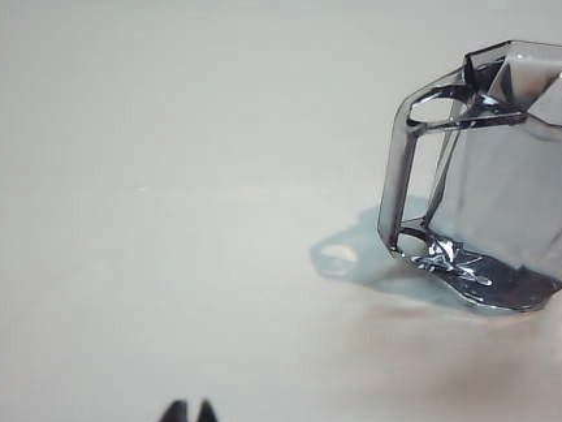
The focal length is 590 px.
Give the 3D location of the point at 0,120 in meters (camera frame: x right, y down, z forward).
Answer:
(-0.181, -0.059, 0.373)

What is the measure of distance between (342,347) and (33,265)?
0.151 m

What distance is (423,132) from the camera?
229 millimetres

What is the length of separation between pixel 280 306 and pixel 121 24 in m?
0.337

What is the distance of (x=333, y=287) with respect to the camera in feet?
0.939

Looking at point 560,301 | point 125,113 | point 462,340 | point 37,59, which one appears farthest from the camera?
point 37,59

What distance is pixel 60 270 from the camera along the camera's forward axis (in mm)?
279

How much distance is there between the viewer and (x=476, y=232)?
0.257 metres

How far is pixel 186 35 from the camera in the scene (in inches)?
19.47

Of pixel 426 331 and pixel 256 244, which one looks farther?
pixel 256 244

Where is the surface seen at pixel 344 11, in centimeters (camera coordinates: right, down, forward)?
(6.0, -19.2, 56.4)

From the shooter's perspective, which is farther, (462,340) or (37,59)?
(37,59)

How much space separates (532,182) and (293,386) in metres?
0.122

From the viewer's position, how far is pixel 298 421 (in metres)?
0.231

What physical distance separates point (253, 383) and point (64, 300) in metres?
0.095

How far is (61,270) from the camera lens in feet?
0.915

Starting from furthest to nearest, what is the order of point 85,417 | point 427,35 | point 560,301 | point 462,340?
1. point 427,35
2. point 560,301
3. point 462,340
4. point 85,417

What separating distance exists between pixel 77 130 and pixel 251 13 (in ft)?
0.784

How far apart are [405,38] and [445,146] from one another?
302 mm

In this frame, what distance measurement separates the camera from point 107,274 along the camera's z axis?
11.02 inches

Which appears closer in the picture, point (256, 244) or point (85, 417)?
point (85, 417)

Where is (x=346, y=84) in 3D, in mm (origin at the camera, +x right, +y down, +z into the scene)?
(50, -97, 449)

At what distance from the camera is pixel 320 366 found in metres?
0.251
